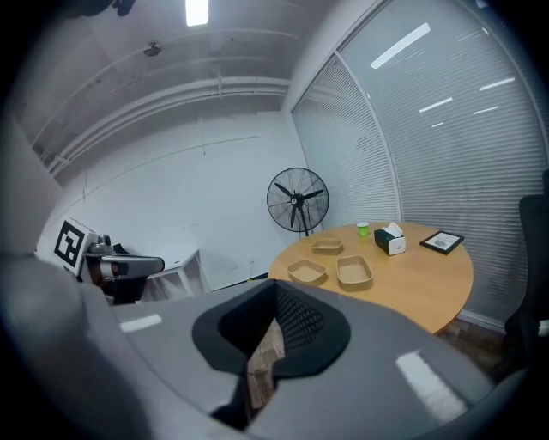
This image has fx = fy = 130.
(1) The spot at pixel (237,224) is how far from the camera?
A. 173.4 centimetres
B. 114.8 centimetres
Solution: A
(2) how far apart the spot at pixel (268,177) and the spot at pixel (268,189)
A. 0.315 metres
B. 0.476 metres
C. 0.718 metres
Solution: A
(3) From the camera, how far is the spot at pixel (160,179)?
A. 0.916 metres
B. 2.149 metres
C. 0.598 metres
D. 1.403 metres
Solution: D
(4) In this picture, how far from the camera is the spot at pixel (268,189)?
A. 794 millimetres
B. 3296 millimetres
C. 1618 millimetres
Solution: C
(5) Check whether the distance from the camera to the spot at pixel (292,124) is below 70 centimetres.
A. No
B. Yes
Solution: A
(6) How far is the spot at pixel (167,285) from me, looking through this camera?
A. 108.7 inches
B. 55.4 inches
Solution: B
